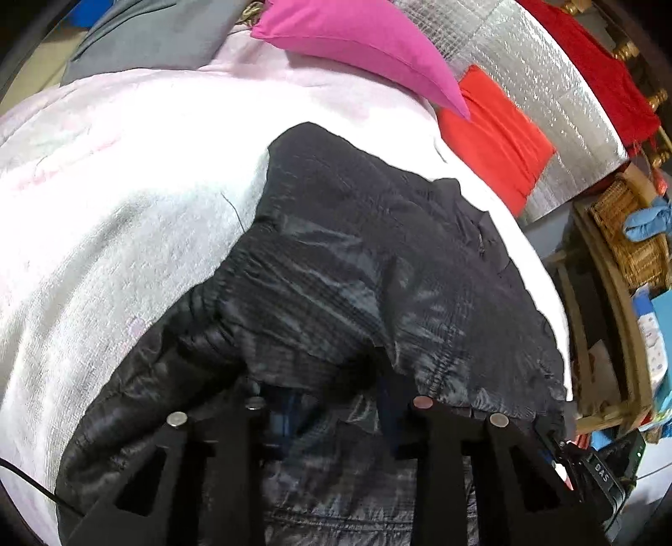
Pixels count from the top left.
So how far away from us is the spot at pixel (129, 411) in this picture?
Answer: 7.5cm
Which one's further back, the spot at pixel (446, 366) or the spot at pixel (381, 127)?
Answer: the spot at pixel (381, 127)
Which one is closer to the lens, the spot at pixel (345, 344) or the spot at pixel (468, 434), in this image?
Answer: the spot at pixel (468, 434)
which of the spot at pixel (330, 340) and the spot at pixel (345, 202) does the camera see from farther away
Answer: the spot at pixel (345, 202)
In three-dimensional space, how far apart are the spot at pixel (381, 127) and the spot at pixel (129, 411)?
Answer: 45.4cm
